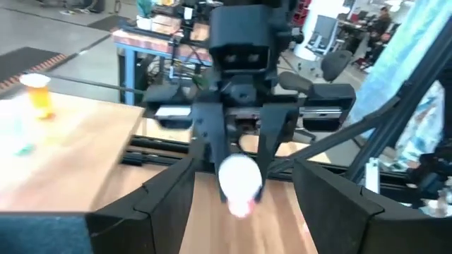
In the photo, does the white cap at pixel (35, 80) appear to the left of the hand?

Yes

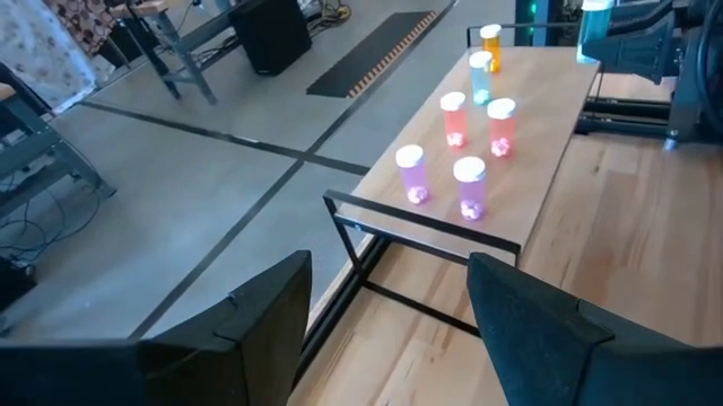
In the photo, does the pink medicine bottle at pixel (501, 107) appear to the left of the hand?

No

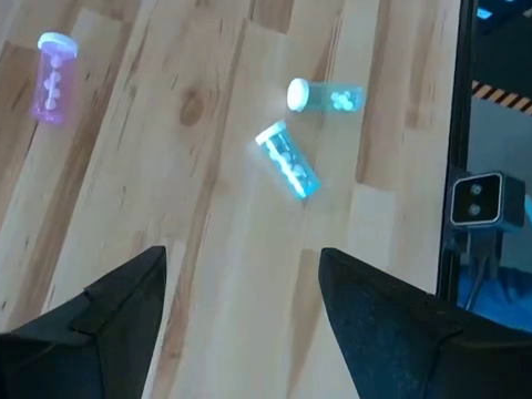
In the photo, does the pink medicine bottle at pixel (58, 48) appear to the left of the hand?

Yes

